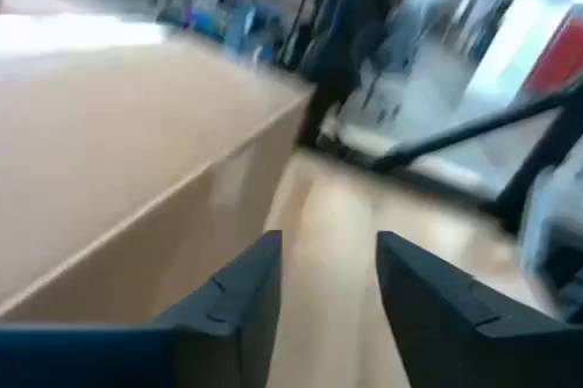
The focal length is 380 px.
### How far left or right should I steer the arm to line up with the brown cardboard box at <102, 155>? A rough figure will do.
left by 0.09 m

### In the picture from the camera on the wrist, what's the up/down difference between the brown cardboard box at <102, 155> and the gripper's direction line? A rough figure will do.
up by 0.01 m

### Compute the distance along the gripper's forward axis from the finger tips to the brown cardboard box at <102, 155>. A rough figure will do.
0.06 m

